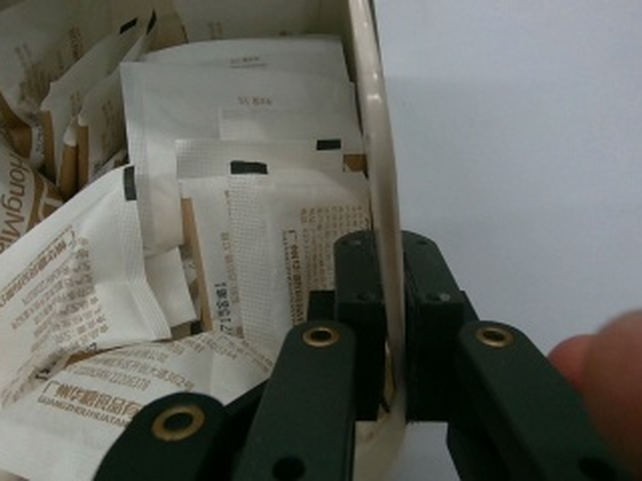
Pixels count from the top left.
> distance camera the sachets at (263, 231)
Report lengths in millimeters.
About 109 millimeters.
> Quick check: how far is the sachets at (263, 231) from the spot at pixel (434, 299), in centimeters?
About 4.9 centimeters.
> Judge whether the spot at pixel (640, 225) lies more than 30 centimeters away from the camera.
No.
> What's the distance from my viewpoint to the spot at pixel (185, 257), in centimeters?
About 10.8 centimeters.
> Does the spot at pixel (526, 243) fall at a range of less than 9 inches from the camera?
Yes.
